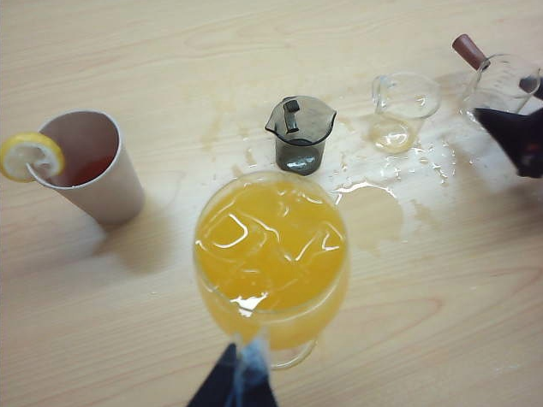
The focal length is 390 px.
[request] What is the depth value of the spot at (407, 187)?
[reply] About 396 mm
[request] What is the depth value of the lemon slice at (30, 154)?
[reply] About 303 mm
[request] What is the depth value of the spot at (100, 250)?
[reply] About 370 mm
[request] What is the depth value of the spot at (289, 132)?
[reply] About 412 mm
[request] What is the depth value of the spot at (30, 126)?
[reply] About 438 mm
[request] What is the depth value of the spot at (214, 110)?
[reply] About 445 mm
